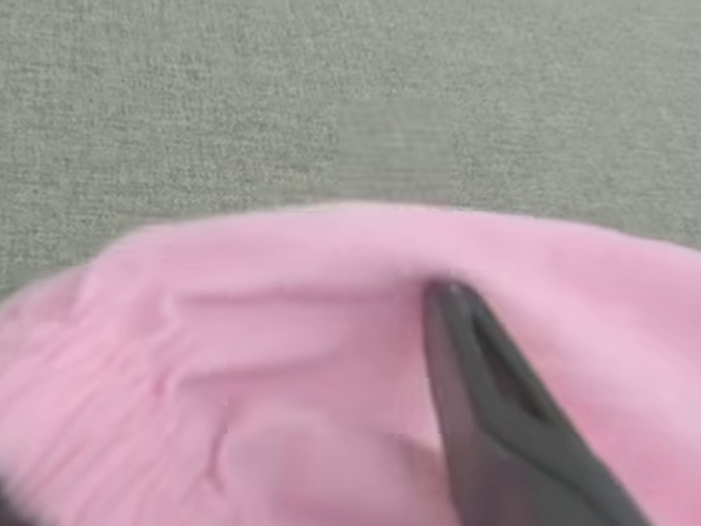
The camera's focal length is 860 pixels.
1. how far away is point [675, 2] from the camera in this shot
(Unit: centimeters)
30.6 centimeters
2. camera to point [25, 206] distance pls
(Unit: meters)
0.159 meters
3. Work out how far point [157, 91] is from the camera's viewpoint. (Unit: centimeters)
19.0 centimeters
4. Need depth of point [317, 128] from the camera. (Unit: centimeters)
20.0 centimeters
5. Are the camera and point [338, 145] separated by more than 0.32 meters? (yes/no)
no
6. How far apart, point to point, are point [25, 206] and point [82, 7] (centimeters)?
6.4 centimeters
